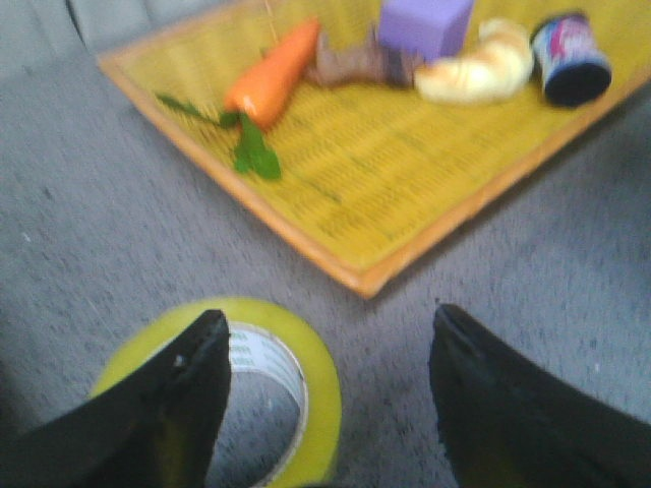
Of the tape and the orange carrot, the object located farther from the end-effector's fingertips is the orange carrot.
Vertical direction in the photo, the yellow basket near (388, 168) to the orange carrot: up.
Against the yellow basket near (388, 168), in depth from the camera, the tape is closer.
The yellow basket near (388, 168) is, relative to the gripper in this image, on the right.
